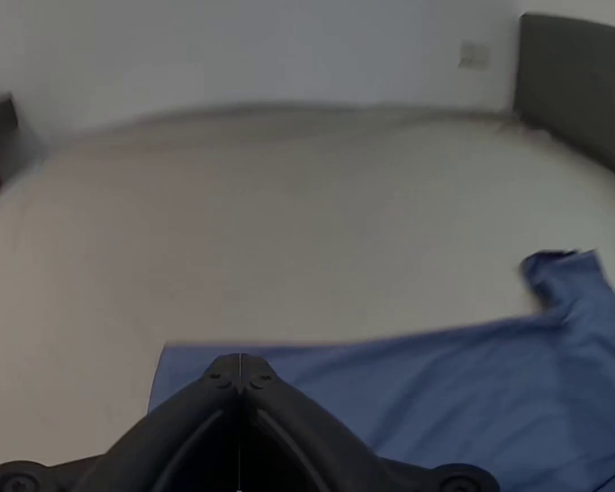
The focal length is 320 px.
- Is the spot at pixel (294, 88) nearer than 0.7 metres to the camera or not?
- No.
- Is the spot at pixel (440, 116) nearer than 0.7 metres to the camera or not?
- No.
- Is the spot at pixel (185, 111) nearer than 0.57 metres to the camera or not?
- No.
